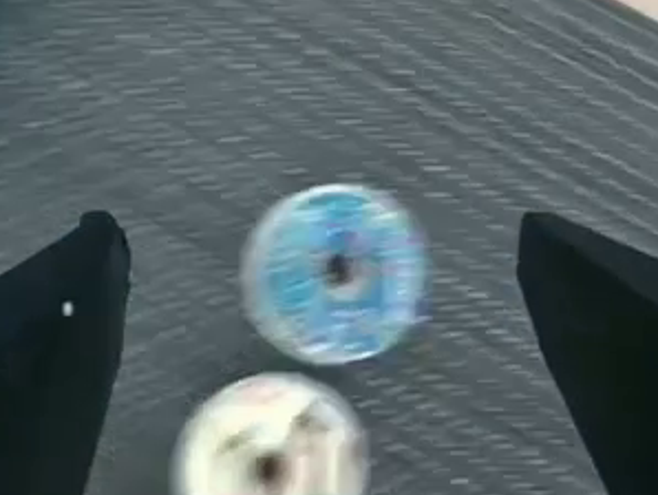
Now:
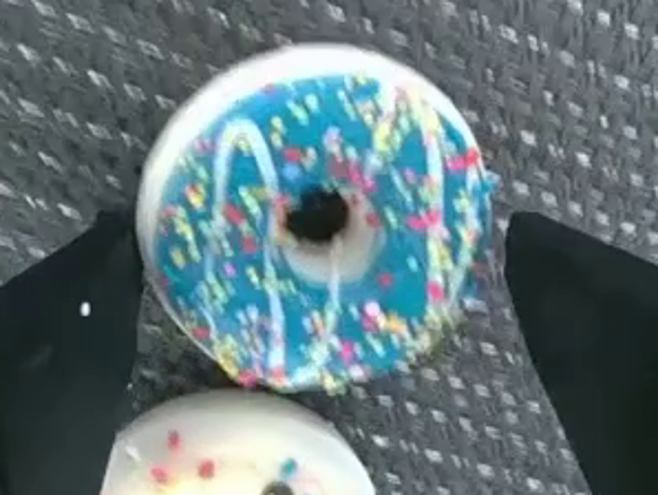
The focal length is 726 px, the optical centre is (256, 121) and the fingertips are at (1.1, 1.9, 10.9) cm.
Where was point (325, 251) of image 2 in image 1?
[340, 285]
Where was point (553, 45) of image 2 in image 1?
[442, 190]
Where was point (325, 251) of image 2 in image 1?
[340, 285]
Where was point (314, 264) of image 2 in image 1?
[335, 291]
